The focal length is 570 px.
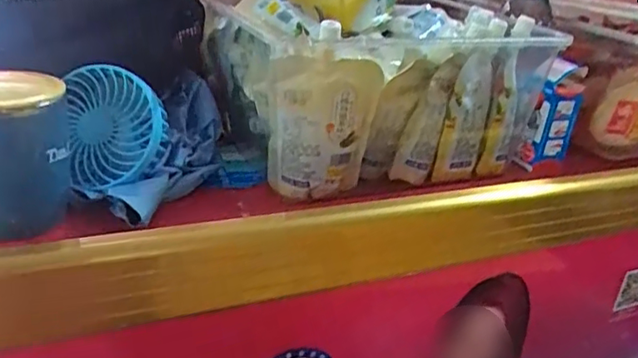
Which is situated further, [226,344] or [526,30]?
[526,30]

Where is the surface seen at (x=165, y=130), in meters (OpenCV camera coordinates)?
(-0.126, -0.040, 0.470)

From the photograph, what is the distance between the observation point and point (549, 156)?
1.946 ft

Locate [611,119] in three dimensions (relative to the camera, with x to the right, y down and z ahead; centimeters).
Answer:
(31.0, -6.3, 60.6)

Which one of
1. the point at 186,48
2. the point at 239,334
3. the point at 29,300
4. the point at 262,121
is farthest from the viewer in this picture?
the point at 186,48

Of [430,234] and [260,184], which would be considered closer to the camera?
[430,234]

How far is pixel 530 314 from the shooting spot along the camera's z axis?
61.4cm

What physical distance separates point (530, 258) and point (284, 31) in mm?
317

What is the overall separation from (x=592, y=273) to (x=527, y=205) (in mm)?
185

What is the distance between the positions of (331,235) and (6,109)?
9.32 inches

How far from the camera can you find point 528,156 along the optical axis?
0.599m

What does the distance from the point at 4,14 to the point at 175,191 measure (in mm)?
251

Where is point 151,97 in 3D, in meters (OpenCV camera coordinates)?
(-0.133, -0.064, 0.453)

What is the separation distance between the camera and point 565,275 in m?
0.598

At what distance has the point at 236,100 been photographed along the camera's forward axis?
1.897 feet

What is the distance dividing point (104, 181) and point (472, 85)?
1.058ft

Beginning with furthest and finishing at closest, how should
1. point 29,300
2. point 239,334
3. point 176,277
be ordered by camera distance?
point 239,334 → point 176,277 → point 29,300

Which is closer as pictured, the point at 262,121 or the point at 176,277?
the point at 176,277

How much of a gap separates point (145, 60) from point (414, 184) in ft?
1.025

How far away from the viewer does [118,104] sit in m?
0.456

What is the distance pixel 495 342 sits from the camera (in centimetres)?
61.2

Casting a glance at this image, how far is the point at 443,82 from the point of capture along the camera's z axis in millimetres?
494

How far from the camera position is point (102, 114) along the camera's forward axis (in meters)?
0.457
